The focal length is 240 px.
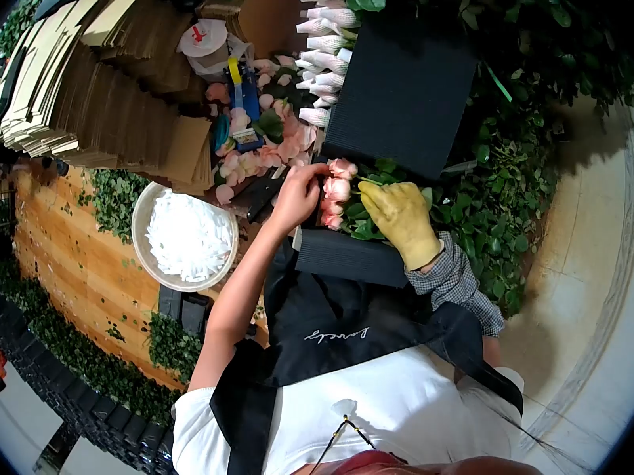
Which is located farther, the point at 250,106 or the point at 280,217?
the point at 250,106

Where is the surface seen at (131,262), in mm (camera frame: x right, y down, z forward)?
(-1369, 188, 1419)

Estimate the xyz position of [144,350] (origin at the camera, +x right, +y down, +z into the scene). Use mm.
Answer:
(-1390, 932, 1455)

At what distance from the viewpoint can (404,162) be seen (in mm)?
372

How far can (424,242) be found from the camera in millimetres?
348

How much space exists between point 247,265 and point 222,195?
210mm

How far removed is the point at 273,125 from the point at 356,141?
0.699 ft

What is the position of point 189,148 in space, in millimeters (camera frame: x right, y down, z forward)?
(-271, -191, 446)

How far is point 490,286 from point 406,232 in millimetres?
411

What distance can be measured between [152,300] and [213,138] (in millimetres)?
1504

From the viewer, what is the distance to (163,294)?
1305mm

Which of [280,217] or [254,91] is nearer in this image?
[280,217]

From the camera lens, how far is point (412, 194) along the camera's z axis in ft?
1.14

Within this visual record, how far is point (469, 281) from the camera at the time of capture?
1.148ft

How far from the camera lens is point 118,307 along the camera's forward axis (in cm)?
142.1

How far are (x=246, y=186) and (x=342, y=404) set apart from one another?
0.48 meters

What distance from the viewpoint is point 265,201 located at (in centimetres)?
53.7

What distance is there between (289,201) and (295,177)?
0.04 m

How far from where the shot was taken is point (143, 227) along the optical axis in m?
1.05

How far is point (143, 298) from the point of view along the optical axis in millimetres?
1440
